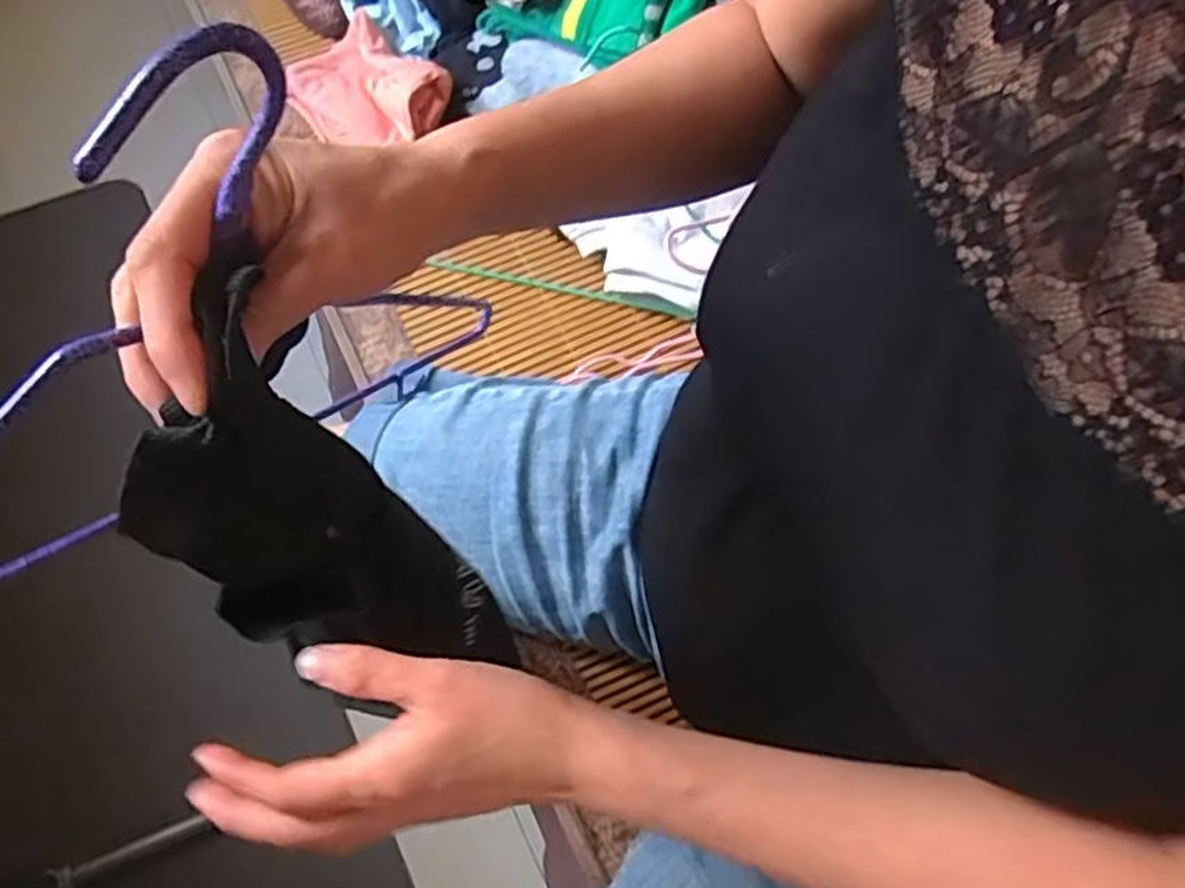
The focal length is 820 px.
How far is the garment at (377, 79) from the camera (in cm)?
72.5
